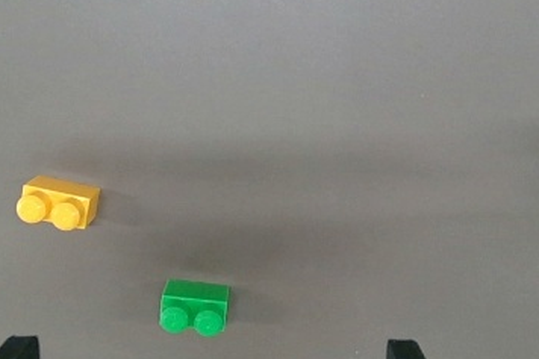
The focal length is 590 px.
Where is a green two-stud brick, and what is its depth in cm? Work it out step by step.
Pixel: (193, 305)
Edges: (160, 305), (225, 311)
Apparent size = sqrt((225 - 160)^2 + (311 - 305)^2) = 65 px
Real size ≈ 6.1 cm
Distance from the camera = focal length * real size / apparent size = 590 * 6.1 / 65 = 55.4 cm
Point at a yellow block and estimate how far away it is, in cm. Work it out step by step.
Pixel: (64, 203)
Edges: (21, 196), (95, 212)
Apparent size = sqrt((95 - 21)^2 + (212 - 196)^2) = 76 px
Real size ≈ 6.8 cm
Distance from the camera = focal length * real size / apparent size = 590 * 6.8 / 76 = 52.8 cm
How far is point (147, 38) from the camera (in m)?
0.55
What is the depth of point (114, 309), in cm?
59.9
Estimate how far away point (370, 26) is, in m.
0.55
